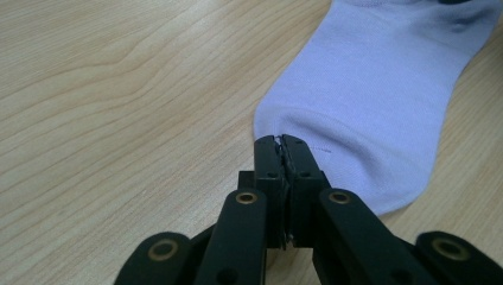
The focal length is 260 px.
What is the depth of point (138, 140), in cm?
11.9
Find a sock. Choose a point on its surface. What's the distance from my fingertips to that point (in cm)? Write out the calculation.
Where the fingertips would meet: at (273, 159), depth ≈ 11.4 cm
Sock: at (357, 97), depth ≈ 11.9 cm
Forward = object depth − fingertip depth = 11.9 − 11.4 = 0.5 cm
Right of the fingertips ≈ 4.0 cm
Down from the fingertips ≈ -2.8 cm
Distance = √(forward² + right² + down²) = √(0.5² + 4.0² + (-2.8)²) = 4.9 cm
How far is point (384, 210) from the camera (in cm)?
9.2
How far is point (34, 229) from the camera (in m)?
0.099
